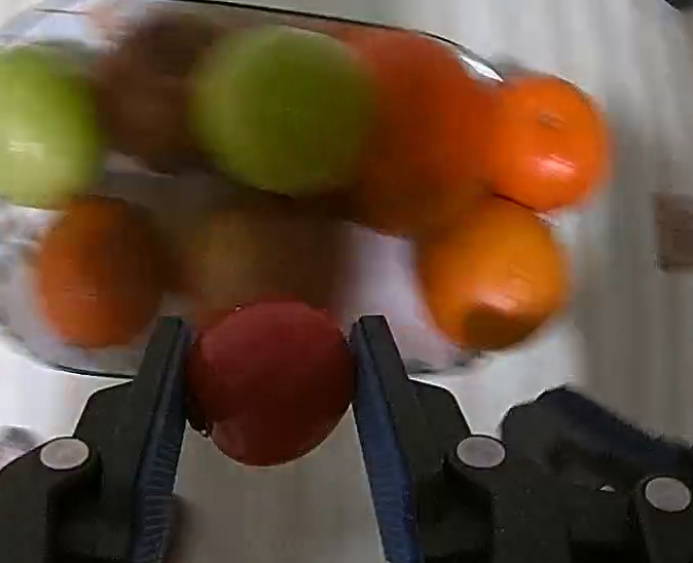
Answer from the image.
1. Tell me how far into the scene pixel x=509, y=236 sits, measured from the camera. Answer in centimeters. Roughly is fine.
25 centimeters
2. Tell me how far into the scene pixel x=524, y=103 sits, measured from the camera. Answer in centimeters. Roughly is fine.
25 centimeters
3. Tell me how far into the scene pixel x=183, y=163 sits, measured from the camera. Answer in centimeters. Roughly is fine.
22 centimeters
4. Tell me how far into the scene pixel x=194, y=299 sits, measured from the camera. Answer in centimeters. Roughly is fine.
22 centimeters
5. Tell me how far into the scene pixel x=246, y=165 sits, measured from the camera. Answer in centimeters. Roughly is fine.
19 centimeters
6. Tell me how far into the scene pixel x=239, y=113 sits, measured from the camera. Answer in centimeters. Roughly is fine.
18 centimeters
